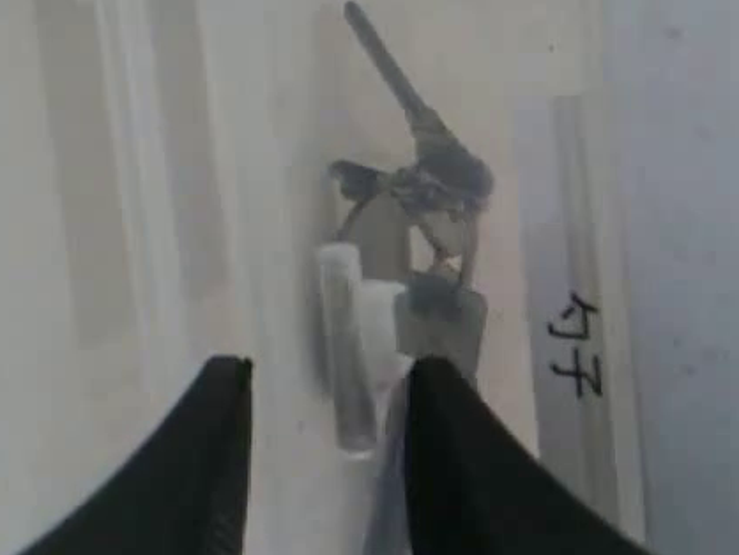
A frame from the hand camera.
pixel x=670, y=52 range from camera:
89 millimeters.
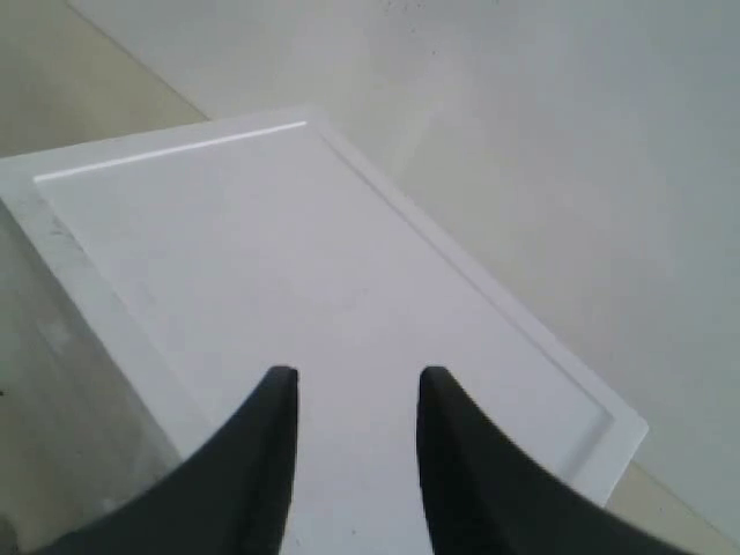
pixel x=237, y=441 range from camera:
85 millimeters.
